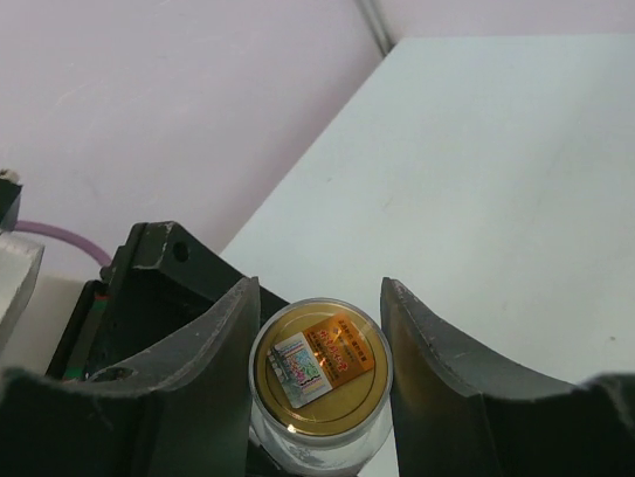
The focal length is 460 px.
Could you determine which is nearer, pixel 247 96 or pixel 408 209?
pixel 408 209

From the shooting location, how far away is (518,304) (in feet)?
1.61

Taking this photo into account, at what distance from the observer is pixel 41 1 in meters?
0.58

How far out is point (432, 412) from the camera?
82 mm

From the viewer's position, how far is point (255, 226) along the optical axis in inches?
31.88

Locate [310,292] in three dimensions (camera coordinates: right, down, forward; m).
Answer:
(-0.010, 0.077, 0.652)

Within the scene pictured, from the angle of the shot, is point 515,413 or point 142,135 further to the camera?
point 142,135

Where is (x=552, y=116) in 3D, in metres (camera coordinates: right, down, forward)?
(0.327, -0.170, 0.626)

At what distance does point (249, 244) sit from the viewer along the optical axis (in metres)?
0.79

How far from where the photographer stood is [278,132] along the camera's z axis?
87.6cm

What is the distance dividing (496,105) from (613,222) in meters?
0.28

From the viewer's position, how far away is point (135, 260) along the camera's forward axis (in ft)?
0.53

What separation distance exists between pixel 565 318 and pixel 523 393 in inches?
18.06

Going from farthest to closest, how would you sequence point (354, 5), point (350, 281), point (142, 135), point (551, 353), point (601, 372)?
1. point (354, 5)
2. point (142, 135)
3. point (350, 281)
4. point (551, 353)
5. point (601, 372)

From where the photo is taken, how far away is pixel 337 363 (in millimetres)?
123

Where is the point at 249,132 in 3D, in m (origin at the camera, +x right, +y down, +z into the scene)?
(-0.124, -0.193, 0.835)

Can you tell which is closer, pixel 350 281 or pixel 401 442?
pixel 401 442

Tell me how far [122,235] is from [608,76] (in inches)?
29.81

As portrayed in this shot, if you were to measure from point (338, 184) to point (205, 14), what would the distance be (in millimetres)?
343

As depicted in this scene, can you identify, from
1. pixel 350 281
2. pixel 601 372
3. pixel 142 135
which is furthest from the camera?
pixel 142 135

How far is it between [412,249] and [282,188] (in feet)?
1.03

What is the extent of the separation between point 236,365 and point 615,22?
784 millimetres

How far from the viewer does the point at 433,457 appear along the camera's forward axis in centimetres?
8.1
